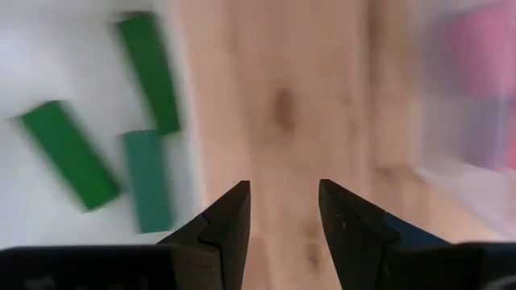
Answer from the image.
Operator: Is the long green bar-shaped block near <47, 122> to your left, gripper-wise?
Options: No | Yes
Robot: Yes
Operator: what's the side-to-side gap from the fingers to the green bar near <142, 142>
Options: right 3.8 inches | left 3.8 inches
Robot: left 3.8 inches
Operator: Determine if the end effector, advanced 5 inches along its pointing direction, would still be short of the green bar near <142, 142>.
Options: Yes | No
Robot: No
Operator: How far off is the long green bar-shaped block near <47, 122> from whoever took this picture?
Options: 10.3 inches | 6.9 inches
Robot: 6.9 inches
